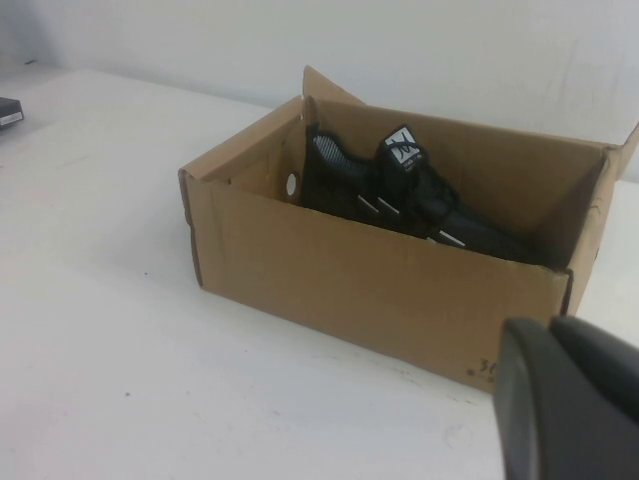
The range from the camera to pixel (340, 241) is 45.7 centimeters.
The real-world distance between pixel (340, 241) and pixel (333, 20) is approximately 51.5 centimeters.
The distance from the camera to pixel (44, 289) comes out to 59.2 centimeters.
